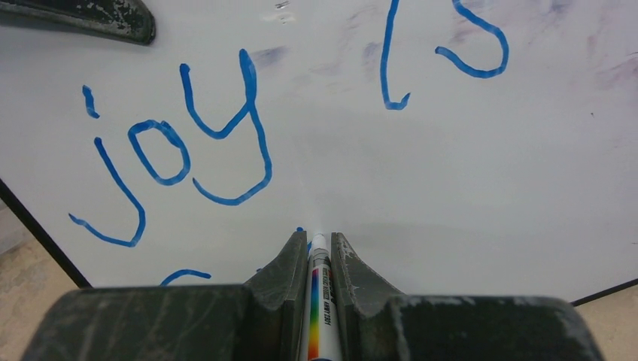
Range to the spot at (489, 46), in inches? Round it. roughly 6in
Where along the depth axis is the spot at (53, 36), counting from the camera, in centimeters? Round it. roughly 13cm
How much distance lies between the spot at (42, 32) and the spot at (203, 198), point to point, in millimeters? roughly 91mm
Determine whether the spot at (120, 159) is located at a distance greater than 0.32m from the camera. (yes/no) no
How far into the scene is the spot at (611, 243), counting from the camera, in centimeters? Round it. roughly 24cm
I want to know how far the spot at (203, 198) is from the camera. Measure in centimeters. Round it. roughly 17cm
